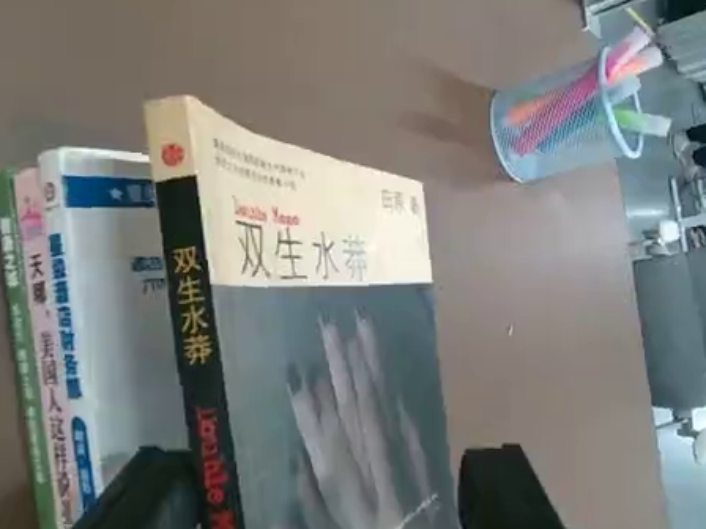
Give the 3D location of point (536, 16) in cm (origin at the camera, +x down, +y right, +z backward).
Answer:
(-25.7, 19.0, -62.3)

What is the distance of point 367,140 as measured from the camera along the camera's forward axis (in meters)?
0.369

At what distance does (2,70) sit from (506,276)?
1.222 ft

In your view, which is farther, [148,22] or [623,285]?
[623,285]

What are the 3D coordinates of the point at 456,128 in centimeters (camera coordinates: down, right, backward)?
(-10.3, 7.8, -45.7)

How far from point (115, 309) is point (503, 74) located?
0.444 m

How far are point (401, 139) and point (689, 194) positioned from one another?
5152 millimetres

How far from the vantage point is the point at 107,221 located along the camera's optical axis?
0.613 ft

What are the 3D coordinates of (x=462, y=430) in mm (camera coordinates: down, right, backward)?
(111, 73, -403)

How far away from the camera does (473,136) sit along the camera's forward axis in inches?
18.74

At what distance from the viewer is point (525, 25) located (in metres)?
0.596

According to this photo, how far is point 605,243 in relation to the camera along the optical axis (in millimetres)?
689

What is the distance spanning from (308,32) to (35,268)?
0.699ft

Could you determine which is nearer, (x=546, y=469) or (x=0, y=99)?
(x=0, y=99)

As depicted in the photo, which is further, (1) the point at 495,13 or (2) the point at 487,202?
(1) the point at 495,13

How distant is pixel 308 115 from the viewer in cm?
33.2

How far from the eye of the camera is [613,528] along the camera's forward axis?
0.580m

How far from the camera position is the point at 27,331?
198mm

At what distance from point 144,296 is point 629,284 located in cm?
67.9

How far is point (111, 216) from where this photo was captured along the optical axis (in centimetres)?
18.8

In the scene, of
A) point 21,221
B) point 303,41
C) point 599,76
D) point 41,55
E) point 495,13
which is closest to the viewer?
point 21,221

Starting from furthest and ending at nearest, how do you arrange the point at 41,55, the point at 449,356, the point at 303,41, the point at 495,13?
the point at 495,13
the point at 449,356
the point at 303,41
the point at 41,55

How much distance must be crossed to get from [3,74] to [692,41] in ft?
17.953
